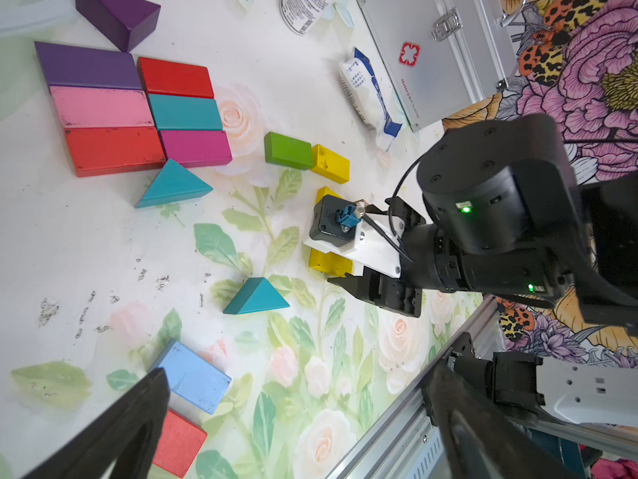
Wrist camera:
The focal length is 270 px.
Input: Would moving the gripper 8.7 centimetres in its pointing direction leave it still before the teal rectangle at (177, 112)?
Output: yes
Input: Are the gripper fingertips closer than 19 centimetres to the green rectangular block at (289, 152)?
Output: no
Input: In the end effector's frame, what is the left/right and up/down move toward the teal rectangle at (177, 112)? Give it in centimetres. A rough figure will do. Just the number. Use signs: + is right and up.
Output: [-11, 7]
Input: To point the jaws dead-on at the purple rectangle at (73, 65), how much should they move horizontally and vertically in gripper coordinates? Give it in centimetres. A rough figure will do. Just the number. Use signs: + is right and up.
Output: [-17, 10]
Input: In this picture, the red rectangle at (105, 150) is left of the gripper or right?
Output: left
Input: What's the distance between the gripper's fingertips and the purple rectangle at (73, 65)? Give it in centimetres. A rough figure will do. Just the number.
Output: 26
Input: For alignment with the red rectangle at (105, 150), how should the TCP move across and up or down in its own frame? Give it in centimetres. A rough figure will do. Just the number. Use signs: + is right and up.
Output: [-15, 5]
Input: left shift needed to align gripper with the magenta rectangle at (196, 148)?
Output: yes
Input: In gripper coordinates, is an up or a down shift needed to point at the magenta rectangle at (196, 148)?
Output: up
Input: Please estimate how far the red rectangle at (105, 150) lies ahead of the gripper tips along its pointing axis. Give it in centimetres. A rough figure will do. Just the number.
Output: 14
